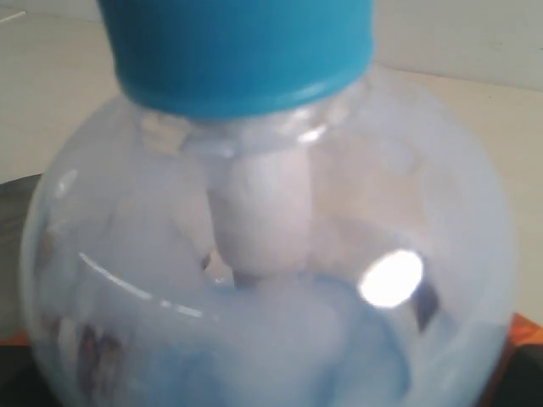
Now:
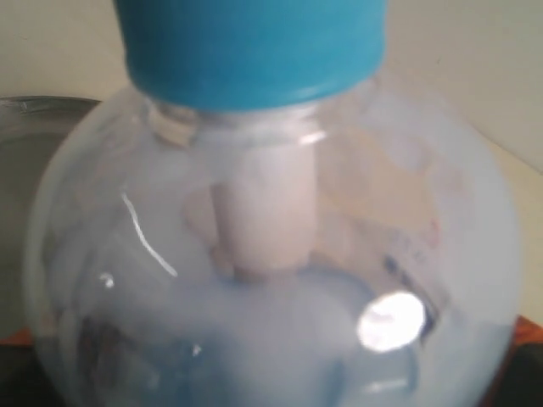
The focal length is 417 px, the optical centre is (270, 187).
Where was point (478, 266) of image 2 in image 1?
[402, 170]
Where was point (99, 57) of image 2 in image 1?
[17, 142]
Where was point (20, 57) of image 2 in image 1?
out of view
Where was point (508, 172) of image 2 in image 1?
[415, 85]
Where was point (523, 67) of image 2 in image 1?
out of view
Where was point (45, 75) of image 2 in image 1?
out of view
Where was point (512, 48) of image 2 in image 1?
out of view
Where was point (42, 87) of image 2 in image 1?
out of view
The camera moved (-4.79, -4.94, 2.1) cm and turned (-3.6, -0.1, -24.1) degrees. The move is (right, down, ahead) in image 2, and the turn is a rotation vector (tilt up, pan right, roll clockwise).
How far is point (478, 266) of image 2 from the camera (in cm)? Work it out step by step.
Same point in image 1: (402, 170)
Lens distortion: small
With the camera's turn undone = (402, 170) rotated by (3.6, 0.1, 24.1) degrees = (404, 200)
Disparity in x = 404 - 478 = -74 px
Pixels from centre = 404 - 270 = 134 px
Depth = (focal length * move right - pixels from centre * move ahead) / disparity = (417 * (-4.79) - 134 * 2.1) / (-74) = (-1997.43 - 281.4) / (-74) = -2278.83 / (-74) = 30.8 cm
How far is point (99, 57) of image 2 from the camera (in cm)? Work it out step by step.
Same point in image 1: (17, 142)
Lens distortion: small
With the camera's turn undone = (17, 142) rotated by (3.6, 0.1, 24.1) degrees = (60, 15)
Disparity in y = 15 - 57 = -42 px
Pixels from centre = 15 - 187 = -172 px
Depth = (focal length * move down - pixels from centre * move ahead) / disparity = (417 * (-4.94) - (-172) * 2.1) / (-42) = (-2059.98 - (-361.2)) / (-42) = -1698.78 / (-42) = 40.4 cm
